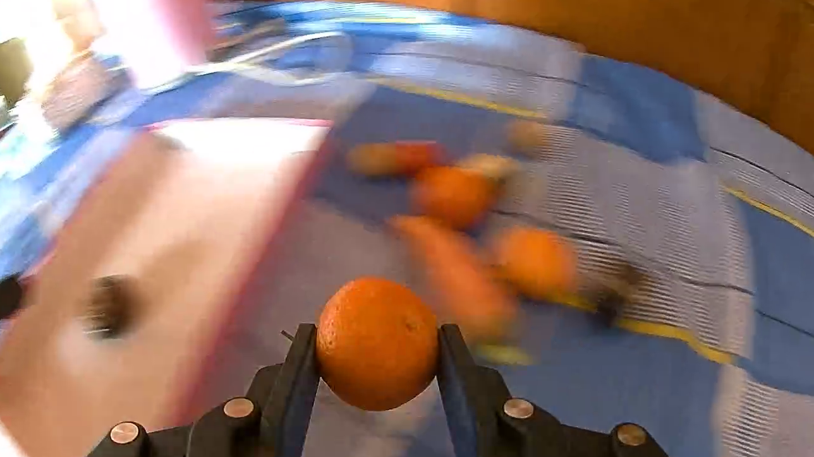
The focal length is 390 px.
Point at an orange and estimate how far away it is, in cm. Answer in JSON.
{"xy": [376, 341], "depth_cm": 9.9}
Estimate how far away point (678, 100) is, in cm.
27.2
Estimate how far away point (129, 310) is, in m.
0.219
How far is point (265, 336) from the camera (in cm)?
20.1
